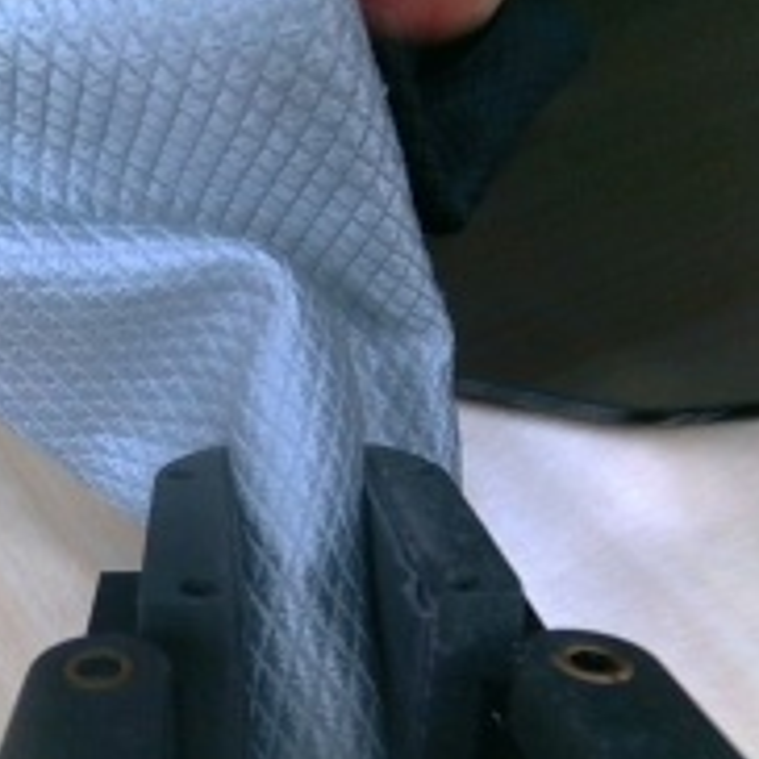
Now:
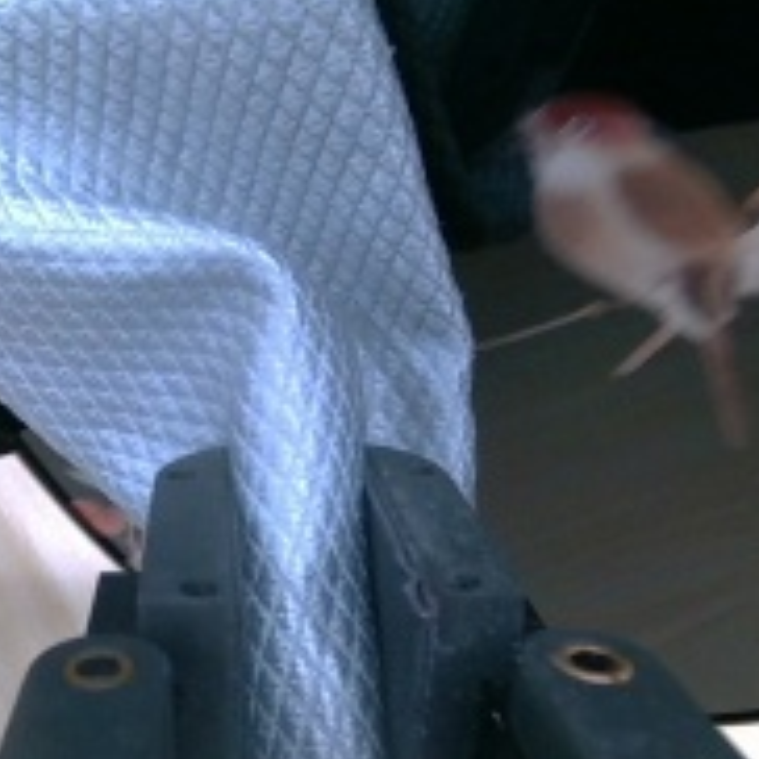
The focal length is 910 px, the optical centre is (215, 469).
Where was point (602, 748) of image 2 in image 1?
on the gripper
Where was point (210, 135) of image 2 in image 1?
moved
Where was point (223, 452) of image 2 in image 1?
moved
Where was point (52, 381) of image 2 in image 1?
moved
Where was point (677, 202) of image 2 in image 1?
out of view
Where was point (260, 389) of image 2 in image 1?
moved
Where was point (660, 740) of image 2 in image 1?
on the gripper
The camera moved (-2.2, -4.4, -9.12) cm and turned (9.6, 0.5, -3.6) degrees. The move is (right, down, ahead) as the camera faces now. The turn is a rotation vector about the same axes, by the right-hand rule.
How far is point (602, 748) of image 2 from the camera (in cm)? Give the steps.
Match in image 1: it moves with the camera, so can't triangulate
Depth by eye ≈ 5.5 cm
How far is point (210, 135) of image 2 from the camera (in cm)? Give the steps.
Match in image 1: it moved, so can't triangulate
Depth by eye ≈ 9.2 cm
